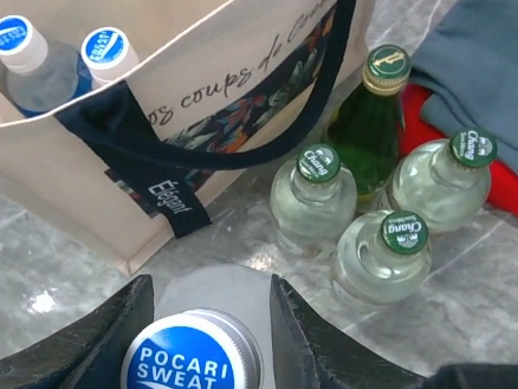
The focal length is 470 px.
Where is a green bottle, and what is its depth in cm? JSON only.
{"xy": [363, 129], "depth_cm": 33.3}
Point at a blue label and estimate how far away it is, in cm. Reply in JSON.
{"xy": [179, 386], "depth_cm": 9.8}
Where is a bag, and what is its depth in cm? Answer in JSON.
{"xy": [234, 31], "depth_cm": 24.6}
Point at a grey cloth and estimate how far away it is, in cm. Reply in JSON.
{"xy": [505, 64], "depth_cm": 42.0}
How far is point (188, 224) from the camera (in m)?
0.441
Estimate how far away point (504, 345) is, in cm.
39.9
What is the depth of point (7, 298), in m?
0.468
